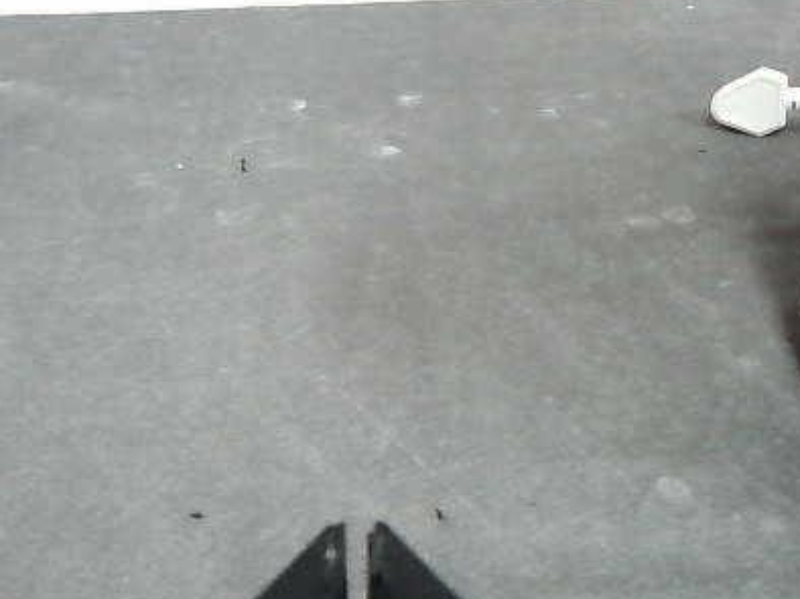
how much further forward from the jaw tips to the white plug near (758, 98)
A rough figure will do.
around 39 cm
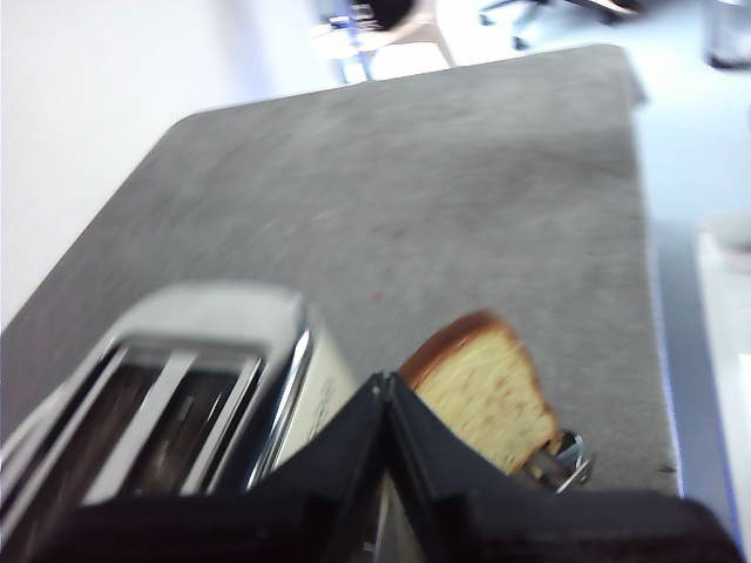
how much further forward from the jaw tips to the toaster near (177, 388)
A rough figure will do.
around 14 cm
